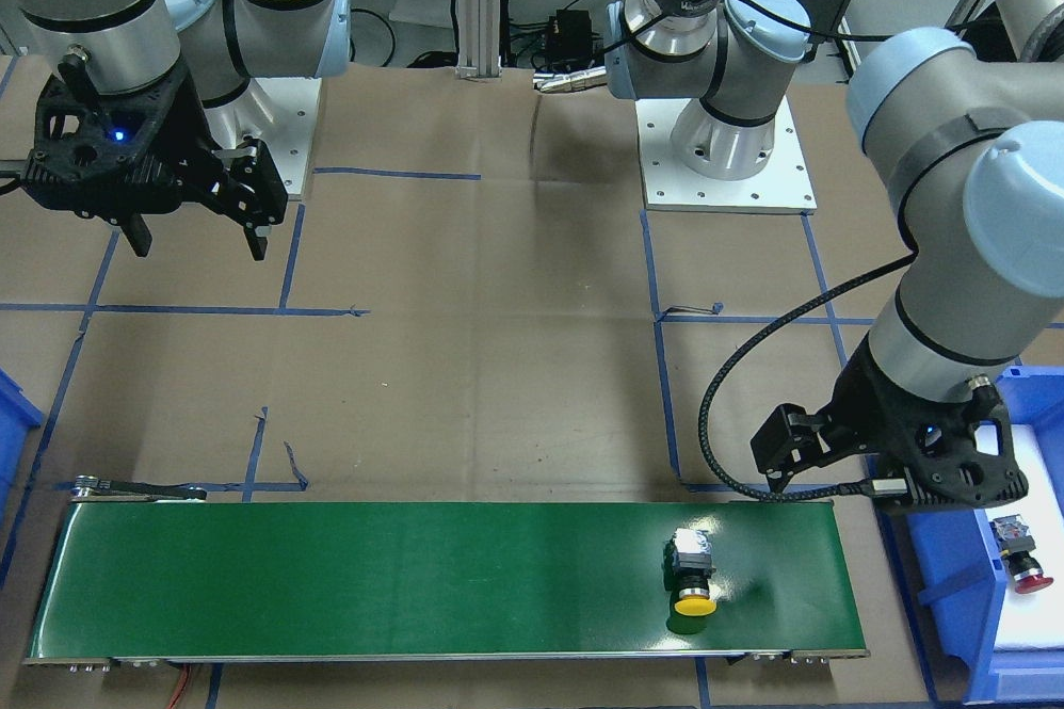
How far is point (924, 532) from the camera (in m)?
0.820
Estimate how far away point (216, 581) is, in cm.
72.0
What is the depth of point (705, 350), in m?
0.960
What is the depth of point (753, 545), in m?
0.767
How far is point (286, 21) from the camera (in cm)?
89.8
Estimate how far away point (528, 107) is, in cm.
115.2
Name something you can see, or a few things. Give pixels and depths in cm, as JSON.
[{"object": "red black wire pair", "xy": [187, 672], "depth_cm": 73.5}, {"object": "aluminium frame post", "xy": [478, 9], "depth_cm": 108.7}]
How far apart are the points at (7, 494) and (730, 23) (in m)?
1.009
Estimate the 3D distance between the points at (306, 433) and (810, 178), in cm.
81.3
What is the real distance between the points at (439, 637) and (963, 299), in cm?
53.1
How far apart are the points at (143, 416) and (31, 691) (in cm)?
30.4
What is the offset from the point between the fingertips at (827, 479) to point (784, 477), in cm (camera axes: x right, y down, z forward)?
-4.8, -0.7, -3.6
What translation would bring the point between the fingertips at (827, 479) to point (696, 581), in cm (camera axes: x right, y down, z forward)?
-8.0, 11.6, 11.8
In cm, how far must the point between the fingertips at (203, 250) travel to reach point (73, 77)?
18.6
